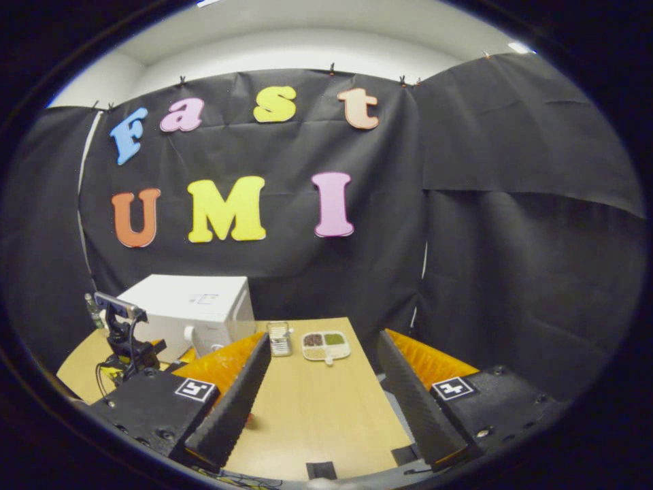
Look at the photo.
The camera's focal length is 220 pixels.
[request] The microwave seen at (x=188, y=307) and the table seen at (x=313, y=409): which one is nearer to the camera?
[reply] The table.
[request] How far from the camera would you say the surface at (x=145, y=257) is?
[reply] 787 millimetres.
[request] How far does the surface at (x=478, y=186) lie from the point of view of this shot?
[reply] 652 millimetres.
